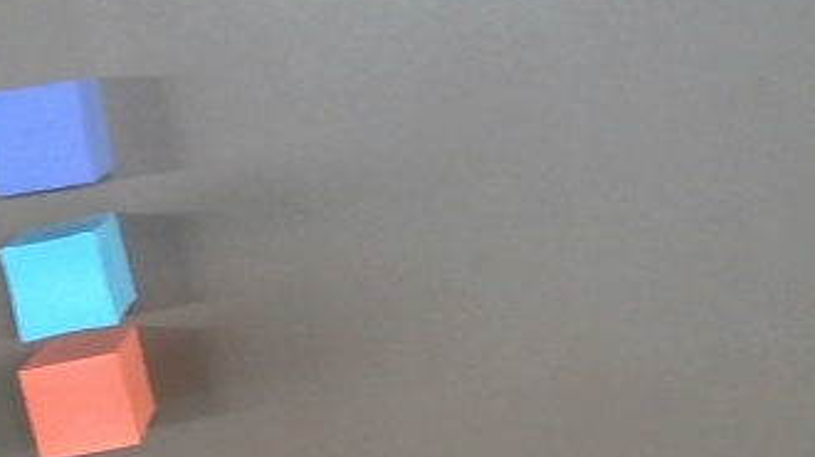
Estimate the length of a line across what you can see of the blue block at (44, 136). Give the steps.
Real size ≈ 5.9 cm
Endpoints: (36, 87), (53, 187)
Size in the image = sqrt((53 - 36)^2 + (187 - 87)^2) = 101 px
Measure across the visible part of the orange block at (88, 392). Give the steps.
Real size ≈ 7.8 cm
Endpoints: (27, 406), (150, 379)
Size in the image = sqrt((150 - 27)^2 + (406 - 379)^2) = 126 px
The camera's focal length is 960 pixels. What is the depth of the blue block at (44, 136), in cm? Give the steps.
Distance = focal length * real size / size in the image = 960 * 5.9 / 101 = 56.1 cm
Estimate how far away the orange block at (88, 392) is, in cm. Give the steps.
Distance = focal length * real size / size in the image = 960 * 7.8 / 126 = 59.4 cm
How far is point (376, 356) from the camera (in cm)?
64.3
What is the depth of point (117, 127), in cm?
61.4
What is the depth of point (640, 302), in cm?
63.9
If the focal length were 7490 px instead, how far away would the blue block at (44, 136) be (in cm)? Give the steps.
Distance = focal length * real size / size in the image = 7490 * 5.9 / 101 = 437.5 cm
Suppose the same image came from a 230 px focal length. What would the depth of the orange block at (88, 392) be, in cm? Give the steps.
Distance = focal length * real size / size in the image = 230 * 7.8 / 126 = 14.2 cm
